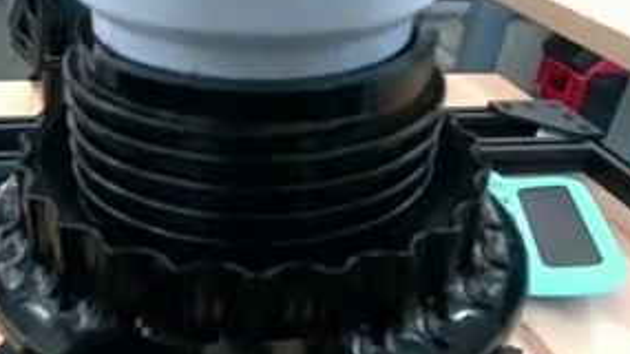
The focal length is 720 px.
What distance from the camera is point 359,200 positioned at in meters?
0.073

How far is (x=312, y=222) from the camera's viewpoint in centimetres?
7.2

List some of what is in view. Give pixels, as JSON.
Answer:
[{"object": "black socket", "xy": [237, 275]}]

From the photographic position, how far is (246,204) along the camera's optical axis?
0.228 ft

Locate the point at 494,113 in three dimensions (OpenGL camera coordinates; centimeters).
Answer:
(13.6, 4.9, -60.2)

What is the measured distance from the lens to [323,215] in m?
0.072

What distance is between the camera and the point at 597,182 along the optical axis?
56.1 cm

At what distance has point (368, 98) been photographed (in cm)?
7.0

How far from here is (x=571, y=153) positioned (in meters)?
0.567

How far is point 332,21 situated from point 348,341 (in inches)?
1.24

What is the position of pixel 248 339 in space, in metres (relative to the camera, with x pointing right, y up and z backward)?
(-0.007, -0.016, -0.070)

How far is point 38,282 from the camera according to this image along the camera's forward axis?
74 millimetres
